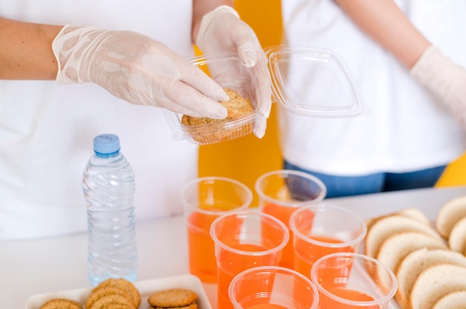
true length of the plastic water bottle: 17.1 cm
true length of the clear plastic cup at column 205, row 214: 12.2 cm
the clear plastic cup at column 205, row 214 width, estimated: 7.3 cm
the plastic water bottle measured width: 5.5 cm
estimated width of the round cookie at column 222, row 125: 7.5 cm
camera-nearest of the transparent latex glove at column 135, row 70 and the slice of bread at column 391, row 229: the transparent latex glove
